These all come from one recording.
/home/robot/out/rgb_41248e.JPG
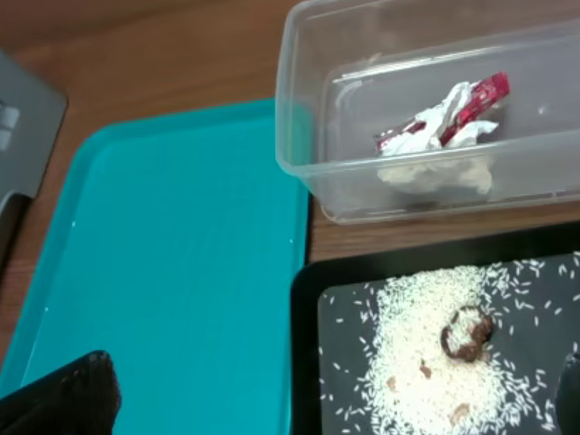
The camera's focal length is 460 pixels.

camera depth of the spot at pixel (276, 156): 35.6 centimetres
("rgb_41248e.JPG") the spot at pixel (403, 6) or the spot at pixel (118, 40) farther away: the spot at pixel (118, 40)
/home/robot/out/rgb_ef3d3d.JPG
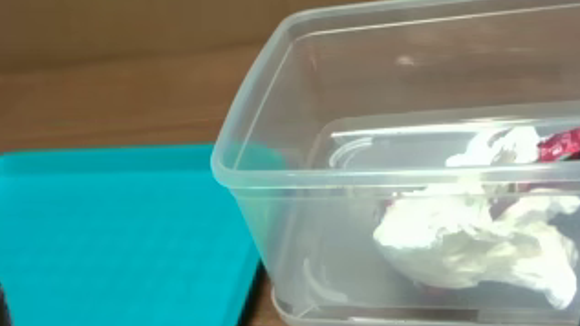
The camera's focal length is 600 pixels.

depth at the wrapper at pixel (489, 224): 25.6 centimetres
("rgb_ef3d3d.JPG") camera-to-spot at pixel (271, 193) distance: 26.5 centimetres
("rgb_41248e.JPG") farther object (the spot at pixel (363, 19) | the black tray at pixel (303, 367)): the spot at pixel (363, 19)
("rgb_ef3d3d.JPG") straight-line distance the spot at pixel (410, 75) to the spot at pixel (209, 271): 19.1 centimetres
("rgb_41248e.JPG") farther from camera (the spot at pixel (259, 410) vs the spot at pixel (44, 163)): the spot at pixel (44, 163)
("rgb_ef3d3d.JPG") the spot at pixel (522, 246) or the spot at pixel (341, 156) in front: the spot at pixel (522, 246)
